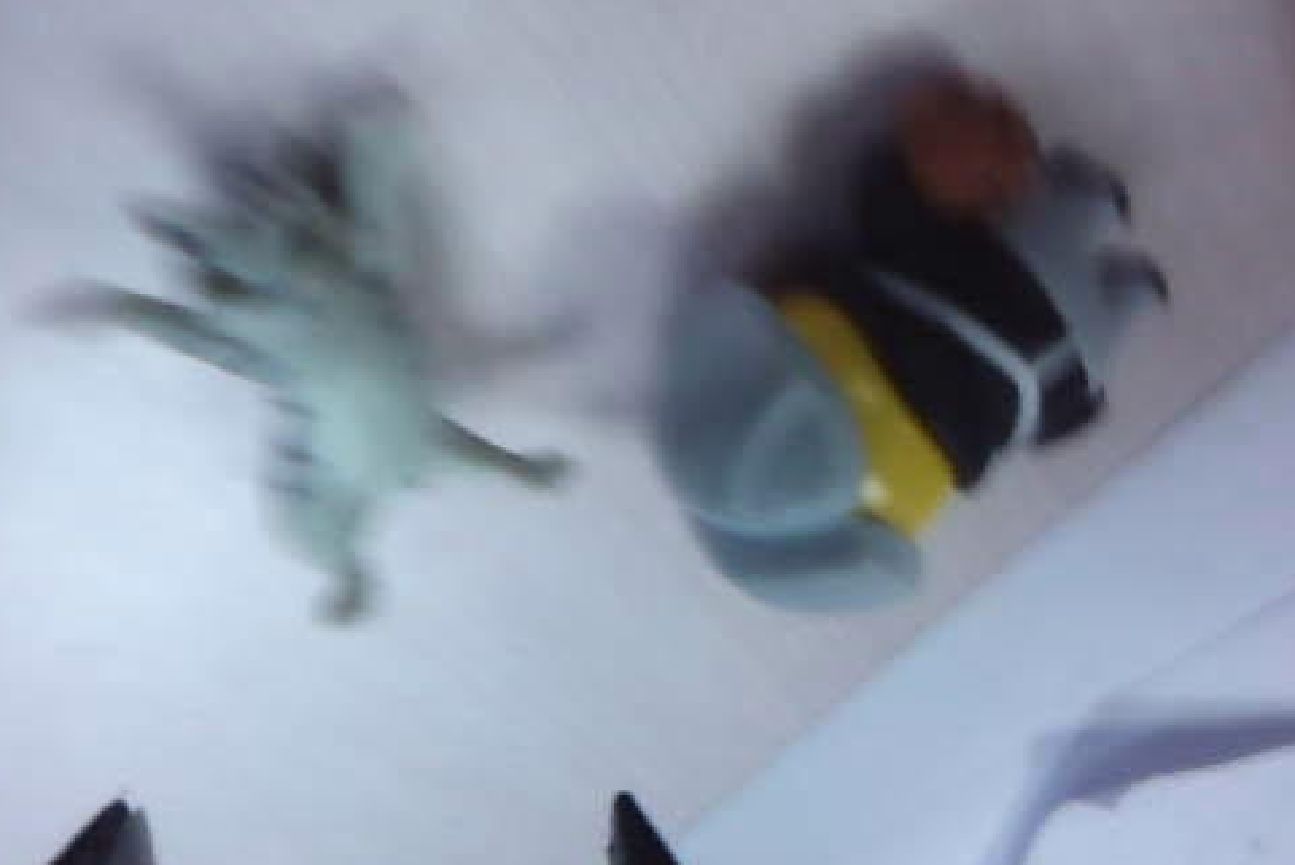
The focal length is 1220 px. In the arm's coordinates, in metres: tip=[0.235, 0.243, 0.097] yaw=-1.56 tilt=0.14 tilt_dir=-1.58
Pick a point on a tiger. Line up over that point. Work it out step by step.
Tiger: pixel (310, 324)
Going straight down, the gripper lands at: (369, 439)
Error right in the picture: about -0.005 m
Error up in the picture: about 0.015 m
Picture right, in the arm's axes = (cos(yaw), sin(yaw)) = (cos(-1.56), sin(-1.56)) = (0.011, -1.000)
Picture up, in the arm's axes = (-sin(yaw), cos(yaw)) = (1.000, 0.011)
Move = error right * picture right + error up * picture up = -0.005 * (0.011, -1.000) + 0.015 * (1.000, 0.011) = (0.015, 0.005) m
Goal = tip + move = (0.235, 0.243) + (0.015, 0.005) = (0.250, 0.248) m
Length of the move = sqrt(0.015^2 + 0.005^2) = 0.016 m
Lined up already (within 0.02 m)? 0.016 < 0.02, so yes
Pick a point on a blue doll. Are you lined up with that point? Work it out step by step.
Blue doll: pixel (889, 378)
Going straight down, the gripper lands at: (369, 439)
Error right in the picture: about 0.056 m
Error up in the picture: about 0.008 m
Picture right, in the arm's axes = (cos(yaw), sin(yaw)) = (cos(-1.56), sin(-1.56)) = (0.011, -1.000)
Picture up, in the arm's axes = (-sin(yaw), cos(yaw)) = (1.000, 0.011)
Move = error right * picture right + error up * picture up = 0.056 * (0.011, -1.000) + 0.008 * (1.000, 0.011) = (0.009, -0.056) m
Goal = tip + move = (0.235, 0.243) + (0.009, -0.056) = (0.244, 0.187) m
Length of the move = sqrt(0.009^2 + (-0.056)^2) = 0.057 m
Lined up (within 0.02 m)? 0.057 >= 0.02, so no
